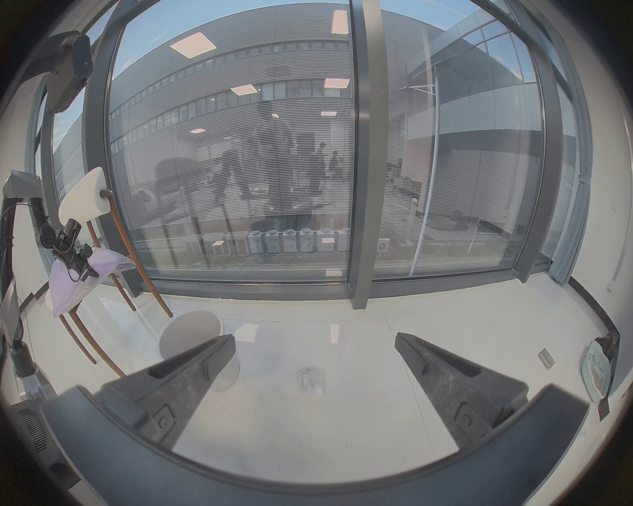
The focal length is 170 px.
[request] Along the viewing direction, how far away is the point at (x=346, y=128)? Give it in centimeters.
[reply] Its depth is about 58.1 centimeters.
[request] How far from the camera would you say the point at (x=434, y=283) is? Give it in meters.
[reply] Depth: 0.884 meters.
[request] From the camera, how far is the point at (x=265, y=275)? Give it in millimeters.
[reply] I'd estimate 905 millimeters.
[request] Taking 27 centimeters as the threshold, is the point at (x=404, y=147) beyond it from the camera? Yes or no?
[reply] Yes
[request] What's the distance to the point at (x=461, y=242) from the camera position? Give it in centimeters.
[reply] Looks like 86.0 centimeters.
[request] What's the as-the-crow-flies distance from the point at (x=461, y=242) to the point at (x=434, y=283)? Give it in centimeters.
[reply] Looks like 31.6 centimeters.
